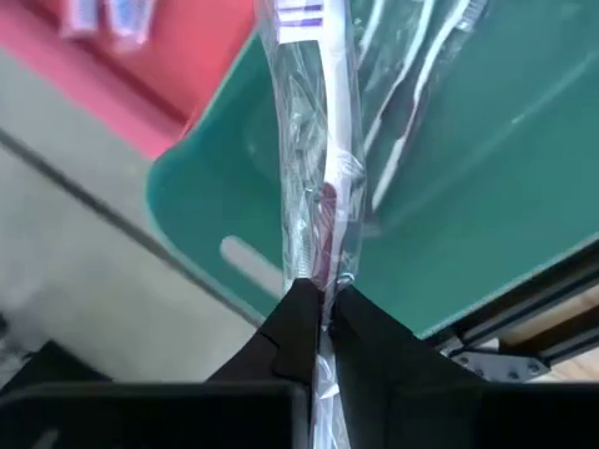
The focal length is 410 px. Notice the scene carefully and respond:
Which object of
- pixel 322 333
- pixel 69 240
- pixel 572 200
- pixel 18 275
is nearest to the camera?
pixel 322 333

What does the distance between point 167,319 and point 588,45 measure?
1901 mm

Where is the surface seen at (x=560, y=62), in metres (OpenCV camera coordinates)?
(0.158, -0.098, 0.248)

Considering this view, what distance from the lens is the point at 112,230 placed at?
1.65m

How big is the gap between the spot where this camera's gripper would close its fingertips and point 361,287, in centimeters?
19.3

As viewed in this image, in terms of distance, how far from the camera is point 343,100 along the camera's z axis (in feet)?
0.34

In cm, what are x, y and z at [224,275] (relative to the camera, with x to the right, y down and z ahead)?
(-5.0, 3.3, 26.4)

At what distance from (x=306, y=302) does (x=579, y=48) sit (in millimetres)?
254

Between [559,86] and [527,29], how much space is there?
0.04m

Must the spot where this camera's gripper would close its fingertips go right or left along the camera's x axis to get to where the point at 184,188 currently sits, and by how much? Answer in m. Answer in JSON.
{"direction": "left", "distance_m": 0.080}

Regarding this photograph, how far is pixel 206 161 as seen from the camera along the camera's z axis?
0.898 feet

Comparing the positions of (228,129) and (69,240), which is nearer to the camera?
(228,129)

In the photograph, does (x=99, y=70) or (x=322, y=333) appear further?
(x=99, y=70)

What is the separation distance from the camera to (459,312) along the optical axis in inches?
8.55

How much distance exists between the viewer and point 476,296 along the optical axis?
8.42 inches

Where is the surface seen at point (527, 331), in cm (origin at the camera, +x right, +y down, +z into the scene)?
(20.1, 9.4, 36.0)

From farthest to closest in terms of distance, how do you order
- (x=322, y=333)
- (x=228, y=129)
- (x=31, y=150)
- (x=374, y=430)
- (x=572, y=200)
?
(x=31, y=150)
(x=228, y=129)
(x=572, y=200)
(x=322, y=333)
(x=374, y=430)

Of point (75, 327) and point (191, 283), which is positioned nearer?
point (191, 283)

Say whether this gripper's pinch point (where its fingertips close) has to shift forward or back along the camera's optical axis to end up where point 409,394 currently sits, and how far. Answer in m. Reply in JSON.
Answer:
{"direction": "back", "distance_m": 0.056}

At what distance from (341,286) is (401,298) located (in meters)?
0.17

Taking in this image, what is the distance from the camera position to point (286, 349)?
6.9cm

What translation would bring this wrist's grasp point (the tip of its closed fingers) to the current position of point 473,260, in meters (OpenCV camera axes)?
(0.092, 0.000, 0.122)

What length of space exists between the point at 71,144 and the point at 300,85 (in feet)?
5.30

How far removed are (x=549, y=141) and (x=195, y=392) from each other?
10.38 inches

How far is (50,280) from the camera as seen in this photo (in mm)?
1935

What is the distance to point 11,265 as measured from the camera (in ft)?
6.39

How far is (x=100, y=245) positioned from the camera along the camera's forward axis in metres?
1.72
